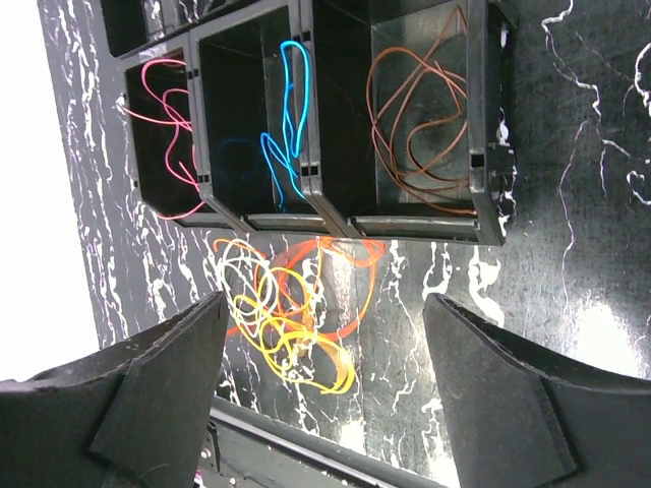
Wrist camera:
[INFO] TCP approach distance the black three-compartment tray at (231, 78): 265 mm
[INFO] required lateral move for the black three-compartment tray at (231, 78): Left
